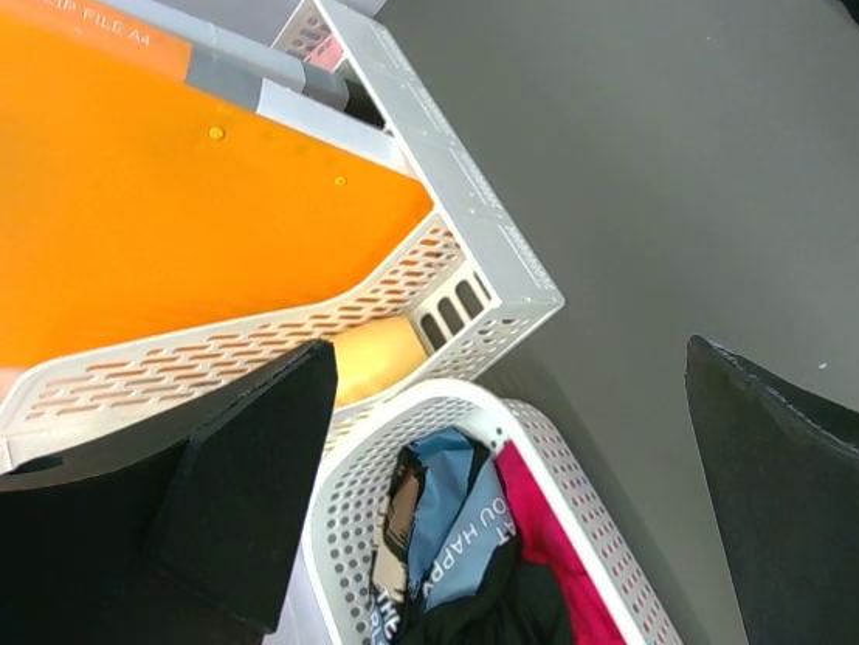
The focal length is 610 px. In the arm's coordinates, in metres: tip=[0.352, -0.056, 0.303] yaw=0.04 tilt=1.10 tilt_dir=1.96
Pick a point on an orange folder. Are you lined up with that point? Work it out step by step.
Orange folder: pixel (163, 210)
Going straight down, the gripper lands at: (762, 348)
Gap right in the picture ~ -0.300 m
Gap up in the picture ~ 0.086 m
Picture right, in the arm's axes = (cos(yaw), sin(yaw)) = (cos(0.04), sin(0.04)) = (0.999, 0.040)
Picture up, in the arm's axes = (-sin(yaw), cos(yaw)) = (-0.040, 0.999)
Move = gap right * picture right + gap up * picture up = -0.300 * (0.999, 0.040) + 0.086 * (-0.040, 0.999) = (-0.303, 0.074) m
Goal = tip + move = (0.352, -0.056) + (-0.303, 0.074) = (0.049, 0.018) m
Length of the move = sqrt((-0.303)**2 + 0.074**2) = 0.312 m
Lined up (within 0.02 m)? 0.312 >= 0.02, so no
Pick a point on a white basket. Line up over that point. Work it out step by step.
White basket: pixel (326, 610)
Going straight down, the gripper lands at: (762, 348)
Gap right in the picture ~ -0.306 m
Gap up in the picture ~ -0.199 m
Picture right, in the arm's axes = (cos(yaw), sin(yaw)) = (cos(0.04), sin(0.04)) = (0.999, 0.040)
Picture up, in the arm's axes = (-sin(yaw), cos(yaw)) = (-0.040, 0.999)
Move = gap right * picture right + gap up * picture up = -0.306 * (0.999, 0.040) + (-0.199) * (-0.040, 0.999) = (-0.298, -0.211) m
Goal = tip + move = (0.352, -0.056) + (-0.298, -0.211) = (0.054, -0.267) m
Length of the move = sqrt((-0.298)**2 + (-0.211)**2) = 0.365 m
Lined up to begin with (within 0.02 m)? 0.365 >= 0.02, so no
